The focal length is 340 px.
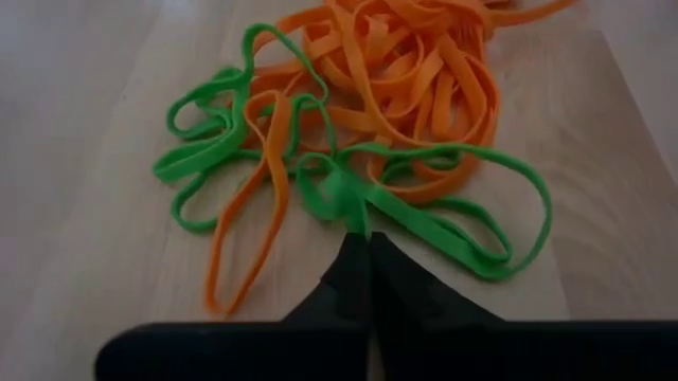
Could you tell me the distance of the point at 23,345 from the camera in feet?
0.342

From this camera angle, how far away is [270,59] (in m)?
0.151

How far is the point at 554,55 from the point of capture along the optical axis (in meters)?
0.132

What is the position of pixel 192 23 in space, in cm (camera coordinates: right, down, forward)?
(-7.2, -8.2, 16.5)

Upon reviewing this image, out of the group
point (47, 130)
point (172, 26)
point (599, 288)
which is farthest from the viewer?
point (172, 26)

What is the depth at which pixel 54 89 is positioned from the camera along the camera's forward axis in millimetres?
155

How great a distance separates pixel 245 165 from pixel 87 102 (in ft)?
0.277

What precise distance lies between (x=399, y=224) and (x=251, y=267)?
0.159ft

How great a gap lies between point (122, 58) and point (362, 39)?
115 mm

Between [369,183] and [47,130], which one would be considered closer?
[369,183]

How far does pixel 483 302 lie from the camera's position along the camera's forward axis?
0.096 meters

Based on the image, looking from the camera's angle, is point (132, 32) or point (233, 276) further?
point (132, 32)

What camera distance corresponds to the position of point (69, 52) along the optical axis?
0.166m

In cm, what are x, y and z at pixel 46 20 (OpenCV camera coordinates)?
(-15.6, -9.1, 17.9)

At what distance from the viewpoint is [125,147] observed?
135 millimetres

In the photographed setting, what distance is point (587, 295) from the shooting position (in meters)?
0.093
